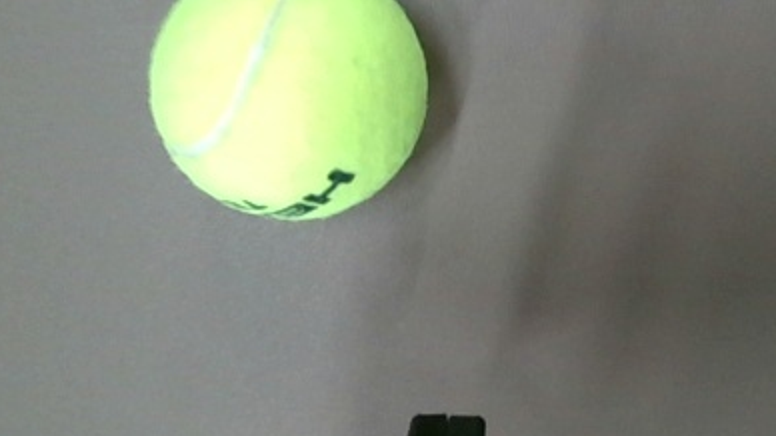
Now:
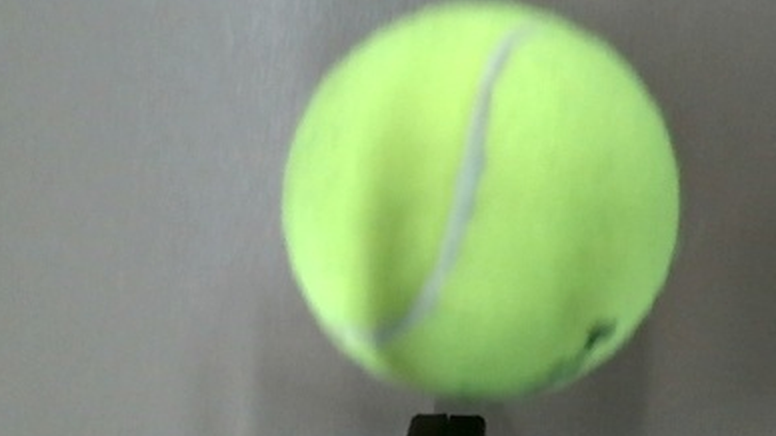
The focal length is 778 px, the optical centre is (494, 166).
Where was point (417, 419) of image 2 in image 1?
on the gripper
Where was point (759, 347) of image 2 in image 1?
[482, 256]
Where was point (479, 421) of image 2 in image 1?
on the gripper
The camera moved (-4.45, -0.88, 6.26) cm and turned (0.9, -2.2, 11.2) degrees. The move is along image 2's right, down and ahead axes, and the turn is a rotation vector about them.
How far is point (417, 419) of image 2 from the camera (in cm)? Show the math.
Match in image 1: it moves with the camera, so can't triangulate
Estimated depth ~ 16.0 cm
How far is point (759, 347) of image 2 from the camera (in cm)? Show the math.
Match in image 1: (482, 256)
Lens distortion: small
With the camera's turn undone = (482, 256) rotated by (-0.9, 2.2, -11.2) degrees = (531, 266)
Shift in x = 531 - 759 = -228 px
Pixels from centre = 531 - 494 = 37 px
Depth = (focal length * move right - pixels from centre * move ahead) / shift = (778 * (-4.45) - 37 * 6.26) / (-228) = (-3462.1 - 231.62) / (-228) = -3693.72 / (-228) = 16.2 cm
